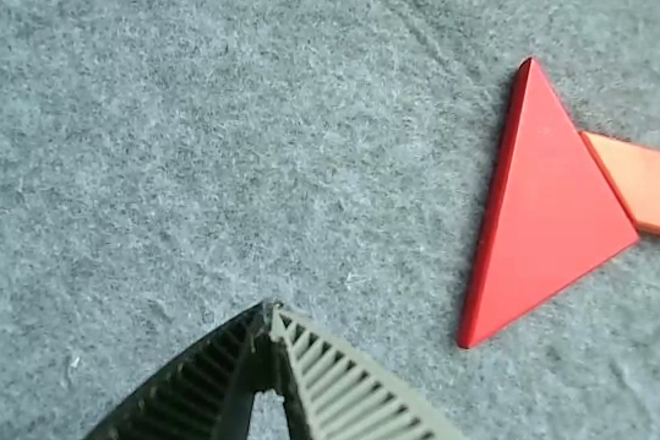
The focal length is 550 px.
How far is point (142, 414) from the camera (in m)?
0.093
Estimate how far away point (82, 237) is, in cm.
16.5
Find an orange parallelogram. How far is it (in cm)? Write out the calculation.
Location: (652, 182)
Edges: (630, 214), (648, 148)
Apparent size = sqrt((648 - 630)^2 + (214 - 148)^2) = 68 px
Actual size ≈ 2.3 cm
Distance = focal length * actual size / apparent size = 550 * 2.3 / 68 = 18.6 cm
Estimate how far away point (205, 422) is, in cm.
9.4
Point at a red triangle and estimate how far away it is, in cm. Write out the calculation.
Location: (556, 220)
Edges: (489, 201), (637, 234)
Apparent size = sqrt((637 - 489)^2 + (234 - 201)^2) = 152 px
Actual size ≈ 4.8 cm
Distance = focal length * actual size / apparent size = 550 * 4.8 / 152 = 17.4 cm
